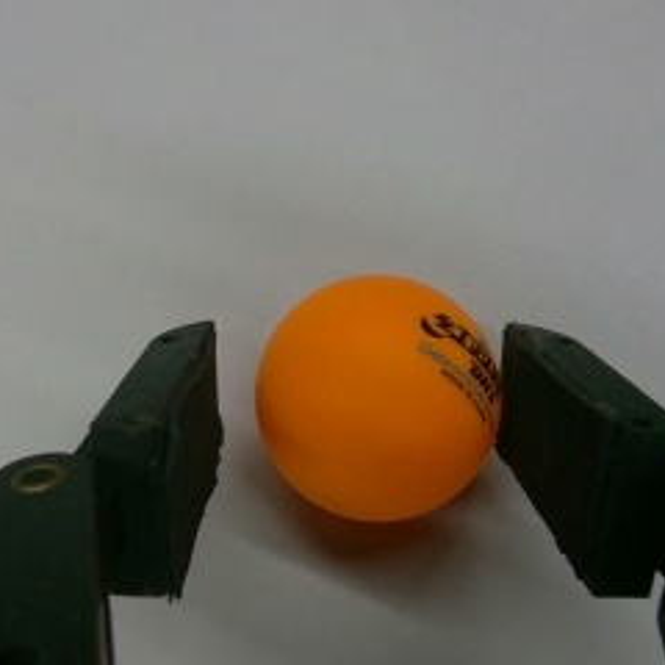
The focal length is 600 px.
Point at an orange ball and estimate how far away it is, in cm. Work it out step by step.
Pixel: (378, 372)
Endpoints: (256, 397), (497, 397)
Span in pixels = 497 - 256 = 241 px
Real span ≈ 3.4 cm
Depth = focal length · real span / span in pixels = 600 · 3.4 / 241 = 8.5 cm
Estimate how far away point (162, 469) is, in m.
0.07
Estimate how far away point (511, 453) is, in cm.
9.0
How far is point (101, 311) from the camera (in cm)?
12.7
